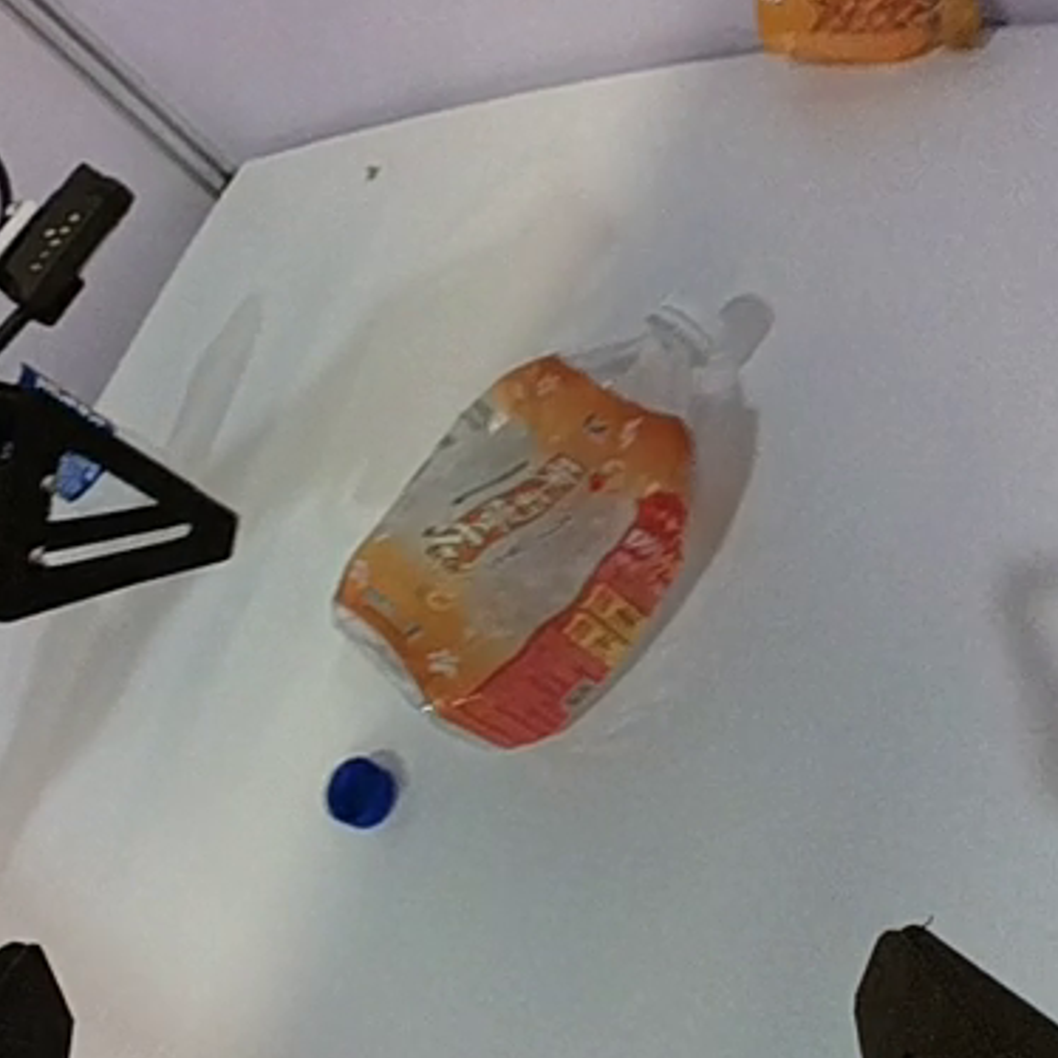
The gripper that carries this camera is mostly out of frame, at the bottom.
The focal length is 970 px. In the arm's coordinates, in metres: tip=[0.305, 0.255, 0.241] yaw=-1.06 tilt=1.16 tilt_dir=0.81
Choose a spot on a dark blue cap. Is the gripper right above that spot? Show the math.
Dark blue cap: pixel (363, 790)
Spot straight below the gripper: (885, 1038)
Error right in the image ≈ -0.201 m
Error up in the image ≈ 0.132 m
Image right, in the arm's axes = (cos(yaw), sin(yaw)) = (cos(-1.06), sin(-1.06)) = (0.489, -0.872)
Image up, in the arm's axes = (-sin(yaw), cos(yaw)) = (0.872, 0.489)
Move = error right * image right + error up * image up = -0.201 * (0.489, -0.872) + 0.132 * (0.872, 0.489) = (0.017, 0.240) m
Target = tip + move = (0.305, 0.255) + (0.017, 0.240) = (0.322, 0.495) m
Length of the move = sqrt(0.017^2 + 0.240^2) = 0.241 m
Lined up (within 0.02 m)? 0.241 >= 0.02, so no
